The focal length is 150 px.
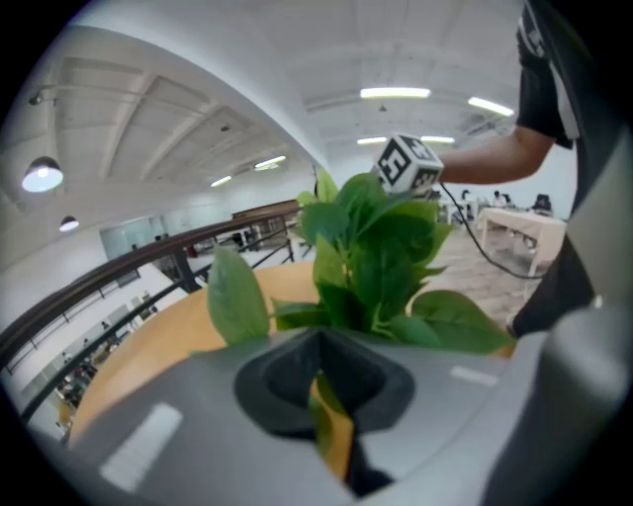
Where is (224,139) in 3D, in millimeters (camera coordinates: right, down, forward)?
(-2249, -2700, 2694)

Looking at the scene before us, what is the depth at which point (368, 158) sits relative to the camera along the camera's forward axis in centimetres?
406.8

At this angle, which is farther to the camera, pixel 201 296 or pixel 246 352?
pixel 201 296

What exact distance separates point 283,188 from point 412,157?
16.456ft

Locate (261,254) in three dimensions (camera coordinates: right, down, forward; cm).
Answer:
(-131.5, 4.1, 332.5)

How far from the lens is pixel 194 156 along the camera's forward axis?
2.898 metres

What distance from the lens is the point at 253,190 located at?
4673 mm

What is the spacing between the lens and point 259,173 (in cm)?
448.6

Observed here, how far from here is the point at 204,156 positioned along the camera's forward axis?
3082mm

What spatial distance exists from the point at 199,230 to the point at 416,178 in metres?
0.993

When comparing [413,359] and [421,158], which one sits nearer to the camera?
[413,359]

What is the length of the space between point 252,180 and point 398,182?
18.135 ft

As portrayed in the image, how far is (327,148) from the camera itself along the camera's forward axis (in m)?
4.077

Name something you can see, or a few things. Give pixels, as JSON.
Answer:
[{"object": "plant", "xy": [375, 258]}]

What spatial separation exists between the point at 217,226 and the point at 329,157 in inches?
174.58

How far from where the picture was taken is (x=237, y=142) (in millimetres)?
2995

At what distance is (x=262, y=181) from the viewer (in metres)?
4.565

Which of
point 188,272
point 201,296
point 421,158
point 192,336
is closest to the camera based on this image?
point 421,158
